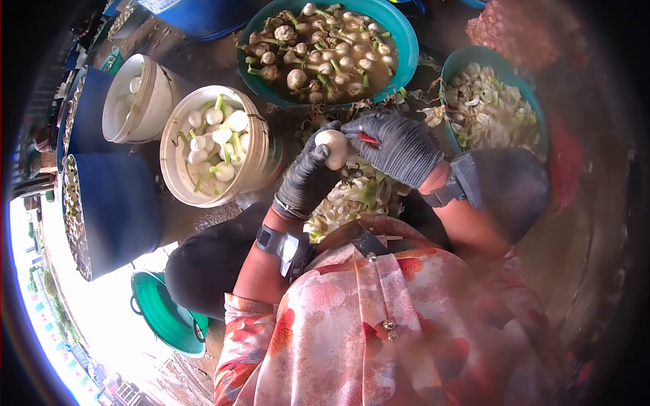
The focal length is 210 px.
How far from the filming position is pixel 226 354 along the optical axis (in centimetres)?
19.6

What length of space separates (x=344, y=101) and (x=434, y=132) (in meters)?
0.335

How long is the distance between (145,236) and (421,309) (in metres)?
1.203

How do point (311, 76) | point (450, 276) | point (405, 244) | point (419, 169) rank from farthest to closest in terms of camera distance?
point (311, 76), point (405, 244), point (419, 169), point (450, 276)

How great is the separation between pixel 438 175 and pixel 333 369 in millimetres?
249

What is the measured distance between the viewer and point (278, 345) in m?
0.171

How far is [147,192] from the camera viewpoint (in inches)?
29.51

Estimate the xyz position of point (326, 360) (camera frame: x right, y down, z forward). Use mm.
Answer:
(0, 133, 144)

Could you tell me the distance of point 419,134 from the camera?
239 millimetres

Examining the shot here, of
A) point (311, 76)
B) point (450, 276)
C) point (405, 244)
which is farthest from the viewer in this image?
point (311, 76)

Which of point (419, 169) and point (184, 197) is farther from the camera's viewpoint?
point (184, 197)

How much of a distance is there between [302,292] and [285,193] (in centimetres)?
14.2

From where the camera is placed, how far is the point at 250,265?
0.989 ft

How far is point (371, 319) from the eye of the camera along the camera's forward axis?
0.541 ft

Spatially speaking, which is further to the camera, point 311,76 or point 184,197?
point 311,76

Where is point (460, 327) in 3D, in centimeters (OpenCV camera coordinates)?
(11.8, 10.7, 13.3)

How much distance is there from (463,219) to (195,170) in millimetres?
649

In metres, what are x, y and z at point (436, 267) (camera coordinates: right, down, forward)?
(0.121, 0.067, 0.201)

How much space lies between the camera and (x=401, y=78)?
486mm

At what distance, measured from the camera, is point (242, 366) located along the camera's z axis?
16.0 centimetres

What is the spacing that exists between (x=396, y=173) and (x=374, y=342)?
0.660ft

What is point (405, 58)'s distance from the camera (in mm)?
489
